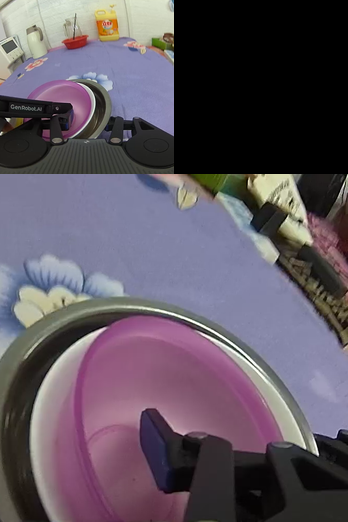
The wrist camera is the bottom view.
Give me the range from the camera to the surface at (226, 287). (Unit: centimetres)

38.6 cm

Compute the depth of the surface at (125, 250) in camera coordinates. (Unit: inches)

13.5 in

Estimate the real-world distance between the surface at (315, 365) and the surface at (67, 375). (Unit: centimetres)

29.9 cm

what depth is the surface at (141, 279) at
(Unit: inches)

12.7 in

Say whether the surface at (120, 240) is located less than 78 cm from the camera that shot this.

yes

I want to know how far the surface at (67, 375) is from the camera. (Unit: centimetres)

13.7 cm

